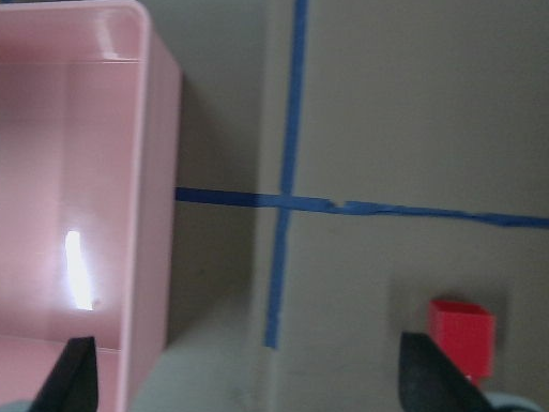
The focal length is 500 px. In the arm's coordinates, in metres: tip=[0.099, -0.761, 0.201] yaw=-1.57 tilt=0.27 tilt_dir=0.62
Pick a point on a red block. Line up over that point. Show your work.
Red block: at (461, 326)
Spot straight below the gripper: (272, 276)
Offset right in the image: about 0.119 m
Offset up in the image: about -0.030 m
Image right, in the arm's axes = (cos(yaw), sin(yaw)) = (cos(-1.57), sin(-1.57)) = (0.001, -1.000)
Image up, in the arm's axes = (-sin(yaw), cos(yaw)) = (1.000, 0.001)
Move = offset right * image right + offset up * image up = 0.119 * (0.001, -1.000) + (-0.030) * (1.000, 0.001) = (-0.030, -0.119) m
Target = tip + move = (0.099, -0.761) + (-0.030, -0.119) = (0.069, -0.880) m
Length of the move = sqrt((-0.030)^2 + (-0.119)^2) = 0.123 m
Lined up before the move (within 0.02 m)? 0.123 >= 0.02, so no
